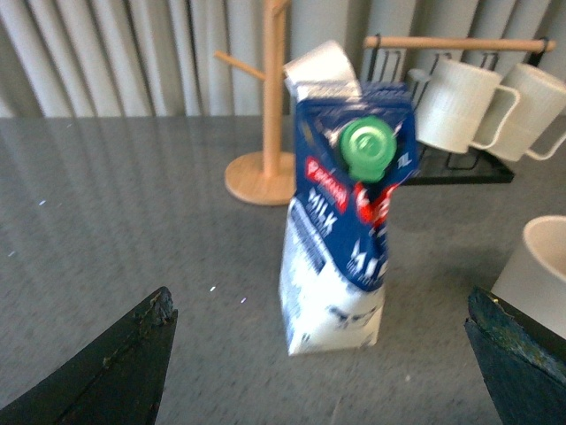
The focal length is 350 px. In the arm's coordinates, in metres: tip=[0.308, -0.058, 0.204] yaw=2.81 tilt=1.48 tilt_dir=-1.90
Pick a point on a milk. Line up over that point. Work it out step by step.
Milk: pixel (340, 240)
Where the gripper would land: below the picture
Error right in the picture ≈ 0.028 m
Error up in the picture ≈ 0.094 m
Picture right, in the arm's axes = (cos(yaw), sin(yaw)) = (cos(2.81), sin(2.81)) = (-0.946, 0.326)
Picture up, in the arm's axes = (-sin(yaw), cos(yaw)) = (-0.326, -0.946)
Move = error right × picture right + error up × picture up = 0.028 × (-0.946, 0.326) + 0.094 × (-0.326, -0.946) = (-0.057, -0.080) m
Target = tip + move = (0.308, -0.058) + (-0.057, -0.080) = (0.251, -0.138) m
Distance to move = √((-0.057)² + (-0.080)²) = 0.098 m
Lined up before moving (within 0.02 m)? 0.098 ≥ 0.02, so no
